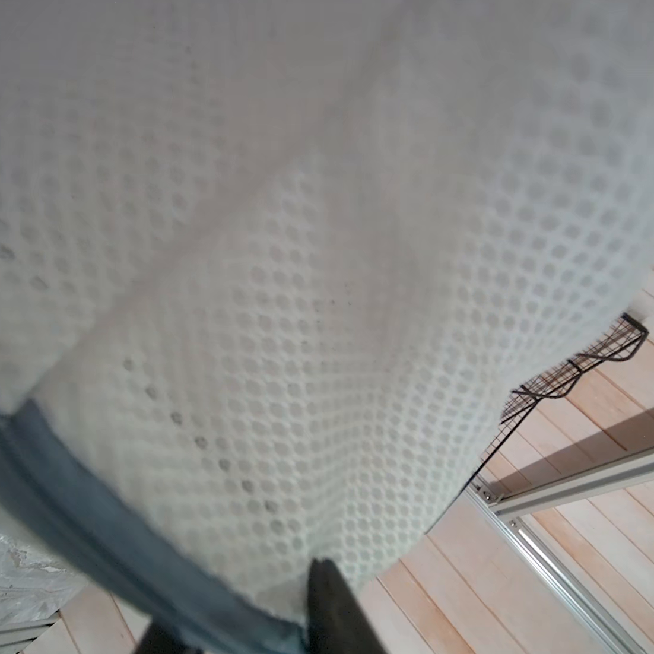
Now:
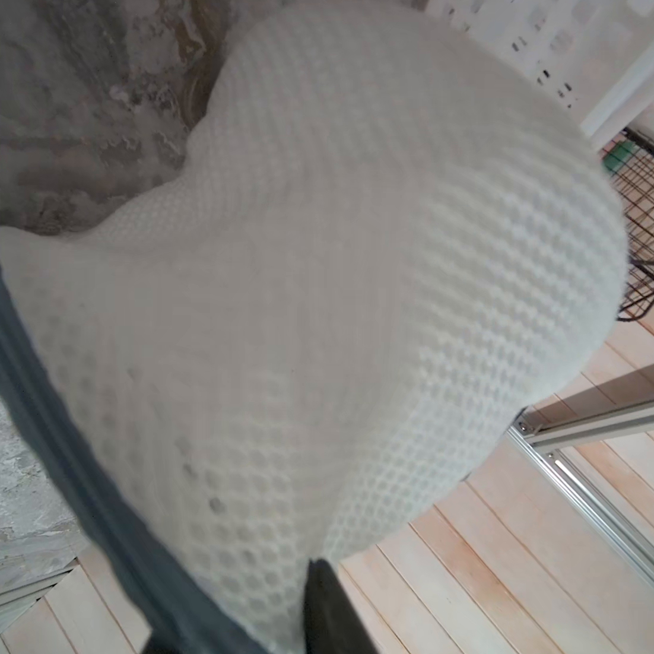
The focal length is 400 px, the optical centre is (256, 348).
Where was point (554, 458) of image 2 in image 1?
[516, 527]
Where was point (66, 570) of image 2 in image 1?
[48, 622]
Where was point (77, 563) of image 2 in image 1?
[59, 616]
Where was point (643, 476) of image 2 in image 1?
[593, 544]
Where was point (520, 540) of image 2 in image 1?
[489, 607]
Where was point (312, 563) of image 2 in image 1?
on the gripper
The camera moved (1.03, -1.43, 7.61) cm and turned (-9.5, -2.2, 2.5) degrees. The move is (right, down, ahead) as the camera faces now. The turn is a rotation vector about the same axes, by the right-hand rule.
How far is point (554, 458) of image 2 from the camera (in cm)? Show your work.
Match in image 1: (516, 527)
Lens distortion: small, but non-square pixels can throw off triangulation
Estimated depth ≈ 70.8 cm
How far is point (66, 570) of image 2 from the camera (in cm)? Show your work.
Match in image 1: (48, 622)
Lens distortion: small, but non-square pixels can throw off triangulation
Estimated depth ≈ 60.9 cm
